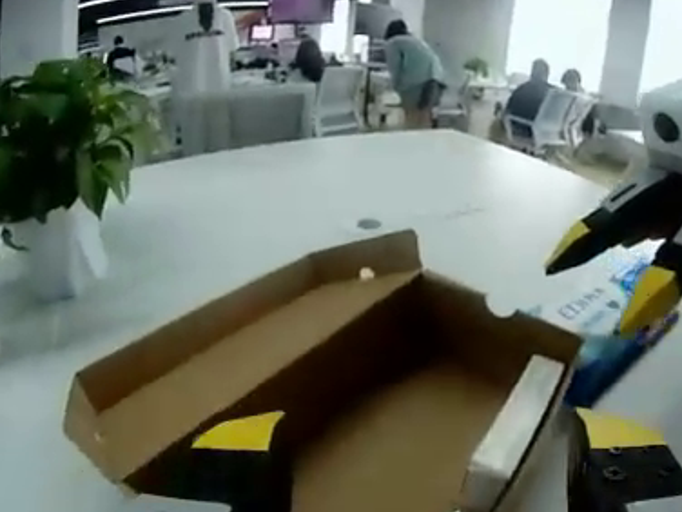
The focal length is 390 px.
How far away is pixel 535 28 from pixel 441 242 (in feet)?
18.430

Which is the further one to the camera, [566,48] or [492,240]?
[566,48]

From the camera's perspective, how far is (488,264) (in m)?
0.510

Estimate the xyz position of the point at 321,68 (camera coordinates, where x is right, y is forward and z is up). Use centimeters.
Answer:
(-19.5, 268.3, 141.1)

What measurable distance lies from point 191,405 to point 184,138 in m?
1.054

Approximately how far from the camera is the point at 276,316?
1.291 feet

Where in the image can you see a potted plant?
(31, 167)

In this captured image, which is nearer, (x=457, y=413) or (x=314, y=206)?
(x=457, y=413)

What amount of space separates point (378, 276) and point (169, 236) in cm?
38.5

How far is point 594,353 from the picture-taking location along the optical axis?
0.271 m

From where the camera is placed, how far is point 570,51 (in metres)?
4.001

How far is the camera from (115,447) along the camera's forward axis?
19.9 centimetres

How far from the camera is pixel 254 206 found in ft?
2.263

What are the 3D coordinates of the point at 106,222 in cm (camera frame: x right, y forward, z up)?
(-46.0, 64.1, 6.1)

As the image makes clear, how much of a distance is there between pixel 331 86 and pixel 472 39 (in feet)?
13.255

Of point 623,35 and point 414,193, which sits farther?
point 623,35

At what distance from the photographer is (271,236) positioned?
22.91 inches

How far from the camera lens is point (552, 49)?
4215 millimetres

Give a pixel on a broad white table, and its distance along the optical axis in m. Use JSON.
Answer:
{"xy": [276, 224], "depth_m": 0.619}
